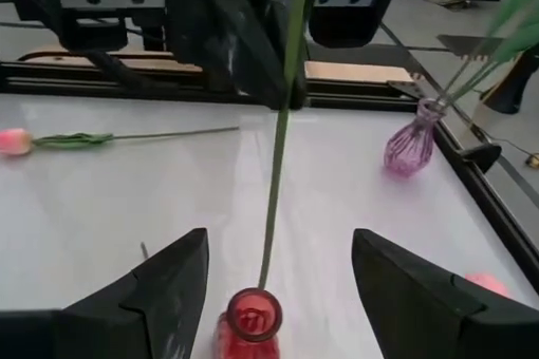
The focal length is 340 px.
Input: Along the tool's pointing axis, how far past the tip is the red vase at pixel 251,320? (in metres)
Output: About 0.083 metres.
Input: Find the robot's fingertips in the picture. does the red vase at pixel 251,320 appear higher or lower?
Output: Lower.
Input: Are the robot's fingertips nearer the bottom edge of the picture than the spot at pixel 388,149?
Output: Yes.
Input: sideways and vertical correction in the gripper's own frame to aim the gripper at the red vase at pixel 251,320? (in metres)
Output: Left: 0.010 metres, down: 0.104 metres.
